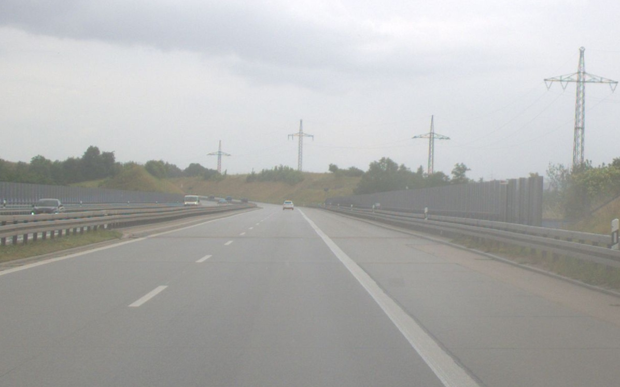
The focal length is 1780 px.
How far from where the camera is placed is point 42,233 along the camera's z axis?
52473 mm

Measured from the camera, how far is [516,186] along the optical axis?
64442 mm

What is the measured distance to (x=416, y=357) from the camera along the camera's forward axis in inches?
667

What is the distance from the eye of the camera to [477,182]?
3113 inches

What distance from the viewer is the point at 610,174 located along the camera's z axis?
55.4 meters

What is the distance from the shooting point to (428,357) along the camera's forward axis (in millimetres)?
16949

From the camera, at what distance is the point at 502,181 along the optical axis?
6778cm
